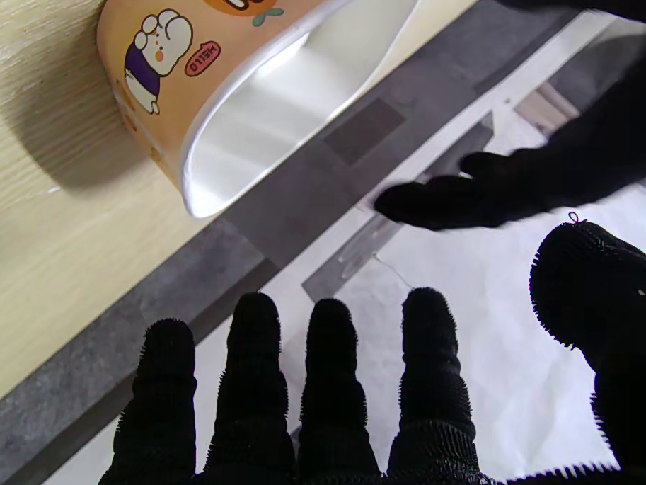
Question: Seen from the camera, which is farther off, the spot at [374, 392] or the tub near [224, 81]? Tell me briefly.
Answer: The spot at [374, 392] is more distant.

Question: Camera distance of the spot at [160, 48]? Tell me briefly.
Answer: Roughly 0.128 m from the viewpoint.

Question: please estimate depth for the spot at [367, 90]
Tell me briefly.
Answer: It's 0.556 m away.

